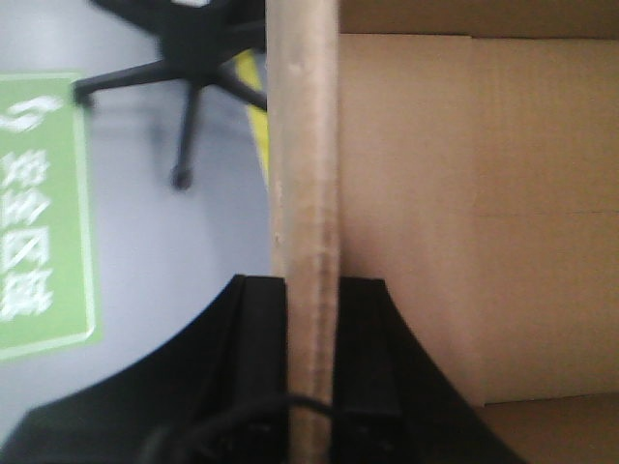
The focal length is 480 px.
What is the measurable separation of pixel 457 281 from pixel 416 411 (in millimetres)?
256

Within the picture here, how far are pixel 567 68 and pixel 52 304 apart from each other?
1.081m

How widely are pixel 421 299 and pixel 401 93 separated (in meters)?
0.131

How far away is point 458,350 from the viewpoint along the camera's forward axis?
1.022ft

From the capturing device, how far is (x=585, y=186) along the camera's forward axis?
0.336m

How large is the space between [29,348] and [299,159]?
1.297 meters

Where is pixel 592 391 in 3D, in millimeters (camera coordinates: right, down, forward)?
(201, 125, 329)

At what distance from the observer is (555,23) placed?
0.310 metres

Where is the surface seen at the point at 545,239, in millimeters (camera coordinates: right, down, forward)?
(164, 19, 319)

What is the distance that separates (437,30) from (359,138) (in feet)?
0.257

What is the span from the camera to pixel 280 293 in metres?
0.105

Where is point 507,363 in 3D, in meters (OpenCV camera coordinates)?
(0.135, 0.099, 0.311)

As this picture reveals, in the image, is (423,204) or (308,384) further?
(423,204)

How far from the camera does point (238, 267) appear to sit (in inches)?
52.87

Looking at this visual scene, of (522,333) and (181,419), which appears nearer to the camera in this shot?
(181,419)

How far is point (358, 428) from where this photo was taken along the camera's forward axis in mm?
77

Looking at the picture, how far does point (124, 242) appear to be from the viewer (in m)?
1.124

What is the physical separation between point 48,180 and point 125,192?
17.2 centimetres

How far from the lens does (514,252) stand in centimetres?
31.2

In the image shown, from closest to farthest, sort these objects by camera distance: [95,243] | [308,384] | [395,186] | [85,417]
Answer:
[85,417] < [308,384] < [395,186] < [95,243]

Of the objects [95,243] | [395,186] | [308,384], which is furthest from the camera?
[95,243]

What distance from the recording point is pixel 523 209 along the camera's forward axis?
316 millimetres

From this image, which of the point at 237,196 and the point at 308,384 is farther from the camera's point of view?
the point at 237,196
